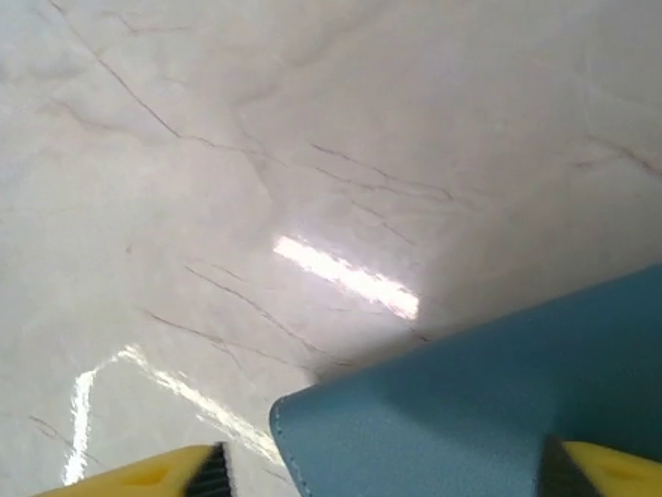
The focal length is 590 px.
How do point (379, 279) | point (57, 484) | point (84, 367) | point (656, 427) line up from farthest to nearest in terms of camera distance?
point (57, 484), point (84, 367), point (379, 279), point (656, 427)

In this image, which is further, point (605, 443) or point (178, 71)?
point (178, 71)

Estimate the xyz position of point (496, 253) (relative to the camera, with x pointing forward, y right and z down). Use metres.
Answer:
(0.107, 0.031, 0.001)

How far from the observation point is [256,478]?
0.154m

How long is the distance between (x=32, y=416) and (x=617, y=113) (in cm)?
20.0

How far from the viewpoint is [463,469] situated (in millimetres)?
106

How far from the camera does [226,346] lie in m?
0.148

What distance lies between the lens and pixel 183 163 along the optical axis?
0.460ft

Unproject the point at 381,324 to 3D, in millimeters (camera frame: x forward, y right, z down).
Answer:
(123, 11, 16)

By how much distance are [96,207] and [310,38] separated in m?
0.079

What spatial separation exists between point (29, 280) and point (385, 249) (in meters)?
0.121

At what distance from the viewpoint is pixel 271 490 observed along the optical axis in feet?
0.502

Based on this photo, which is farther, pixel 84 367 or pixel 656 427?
pixel 84 367

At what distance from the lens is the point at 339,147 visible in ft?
0.387

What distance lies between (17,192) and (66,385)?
6.1cm

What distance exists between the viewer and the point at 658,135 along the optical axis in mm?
88

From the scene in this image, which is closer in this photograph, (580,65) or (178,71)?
(580,65)

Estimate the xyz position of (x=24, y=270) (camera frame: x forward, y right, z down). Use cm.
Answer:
(18.3, -9.2, 0.7)

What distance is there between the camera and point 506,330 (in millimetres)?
99

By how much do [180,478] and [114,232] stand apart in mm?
93

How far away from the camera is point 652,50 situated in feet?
0.282

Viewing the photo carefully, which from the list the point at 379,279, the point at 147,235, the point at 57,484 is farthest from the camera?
the point at 57,484

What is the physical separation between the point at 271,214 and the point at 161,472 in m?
0.063
